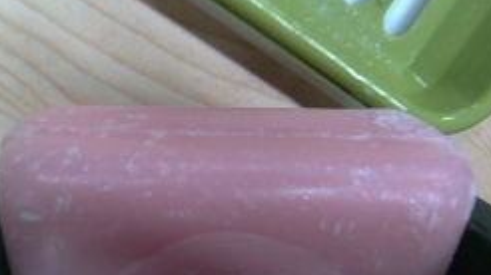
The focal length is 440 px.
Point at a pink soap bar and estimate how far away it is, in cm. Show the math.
Position in the image: (230, 238)
Opposite edges: (7, 241), (455, 247)
Span in pixels = sqrt((455 - 7)^2 + (247 - 241)^2) = 448 px
Real span ≈ 6.9 cm
Distance = focal length * real span / span in pixels = 440 * 6.9 / 448 = 6.8 cm
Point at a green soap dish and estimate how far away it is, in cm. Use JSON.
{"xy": [416, 26], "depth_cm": 14.1}
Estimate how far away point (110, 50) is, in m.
0.146
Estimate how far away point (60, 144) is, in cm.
6.1
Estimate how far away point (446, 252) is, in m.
0.067
